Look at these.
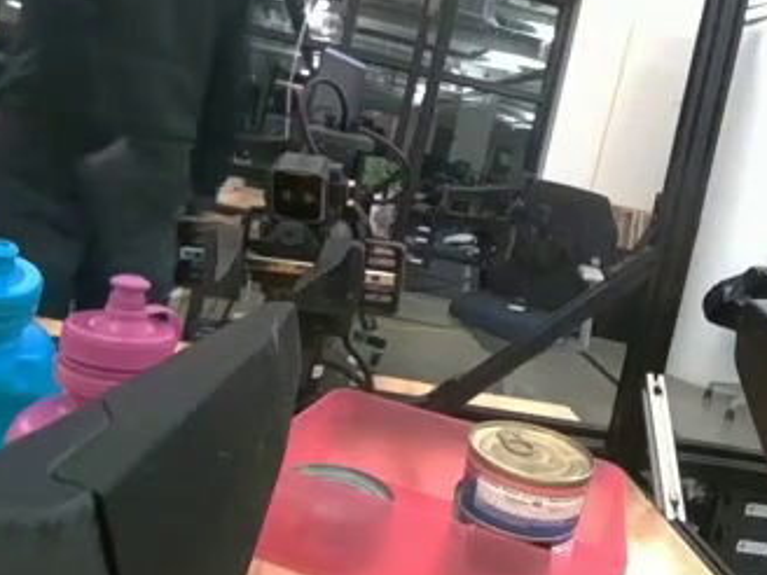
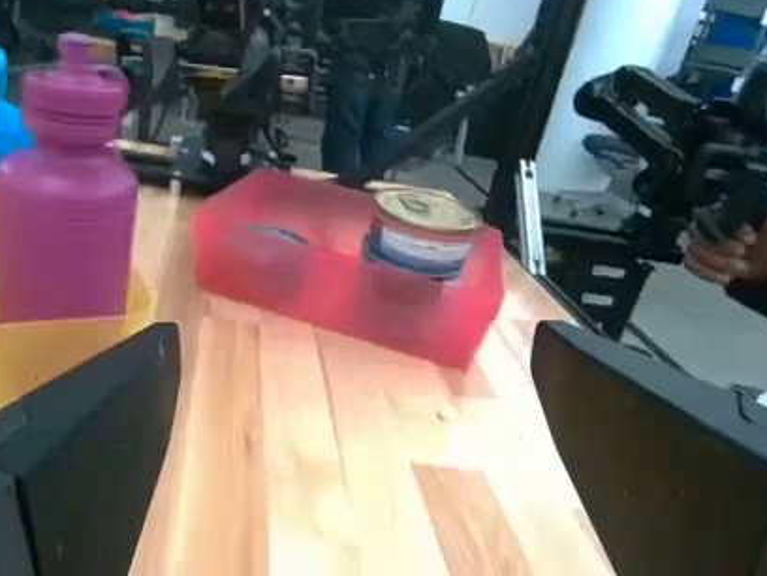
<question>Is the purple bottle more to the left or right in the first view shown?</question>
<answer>left</answer>
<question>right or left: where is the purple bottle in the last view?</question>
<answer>left</answer>
